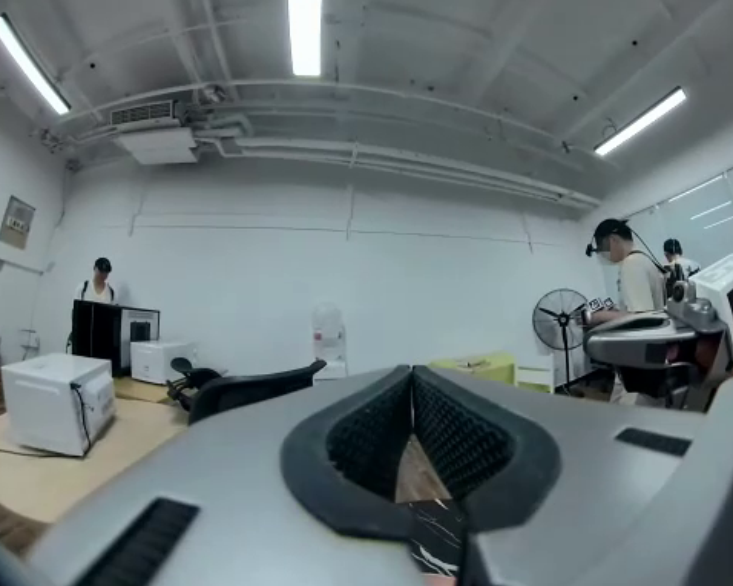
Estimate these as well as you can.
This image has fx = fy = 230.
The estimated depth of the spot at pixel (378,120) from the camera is 81 inches.
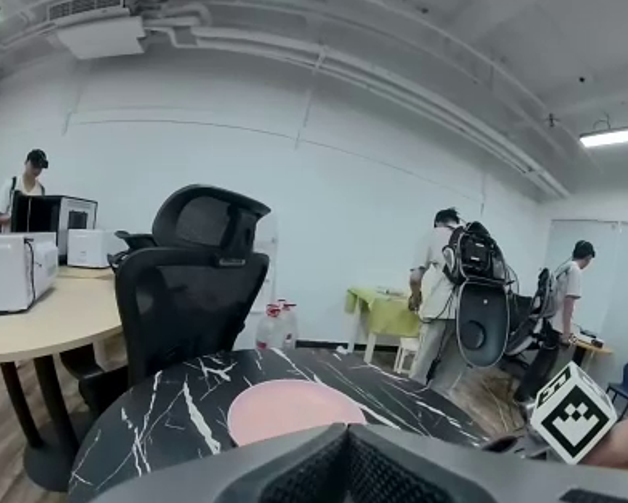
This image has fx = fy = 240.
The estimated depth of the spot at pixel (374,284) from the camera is 101 inches.
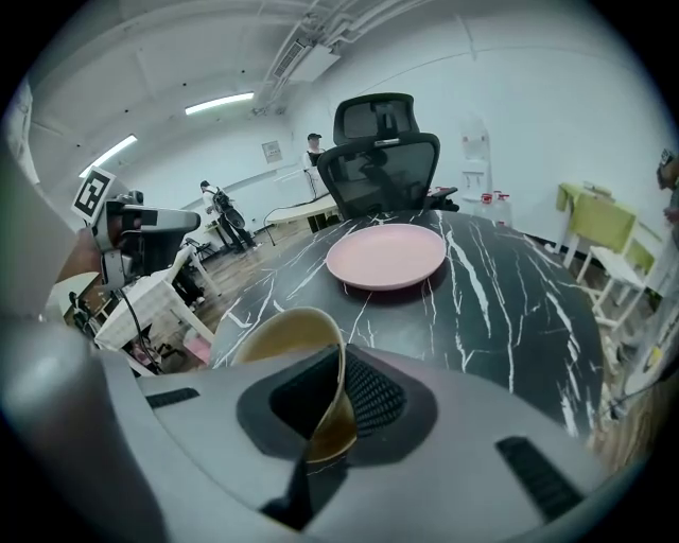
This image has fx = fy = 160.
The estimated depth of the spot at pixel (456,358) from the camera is 6 inches.
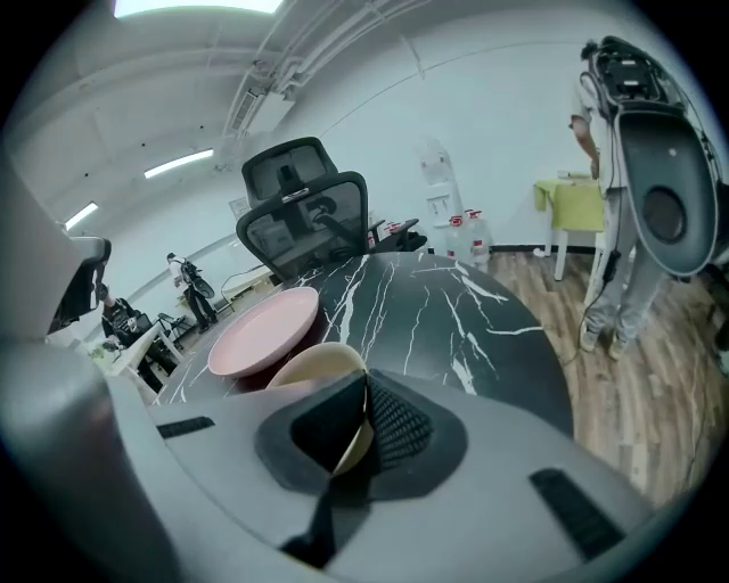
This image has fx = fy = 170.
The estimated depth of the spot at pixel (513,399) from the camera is 4 inches.
